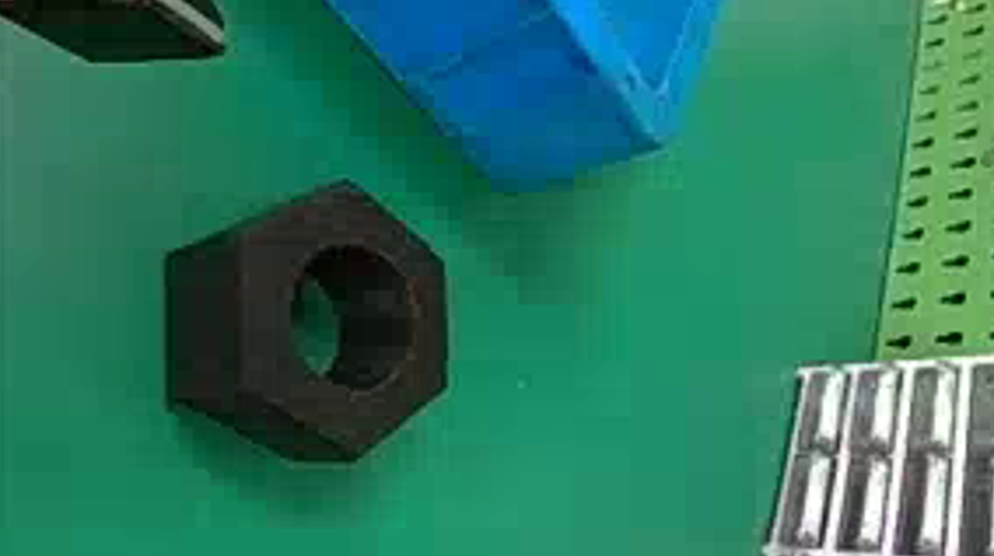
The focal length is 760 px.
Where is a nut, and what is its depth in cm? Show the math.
Pixel: (327, 239)
Endpoints: (169, 321), (446, 321)
Size in the image = 446 − 169 = 277 px
Real size ≈ 9.3 cm
Distance = focal length × real size ÷ size in the image = 760 × 9.3 ÷ 277 = 25.5 cm
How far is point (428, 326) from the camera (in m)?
0.283
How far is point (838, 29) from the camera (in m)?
0.801
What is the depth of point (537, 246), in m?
0.406
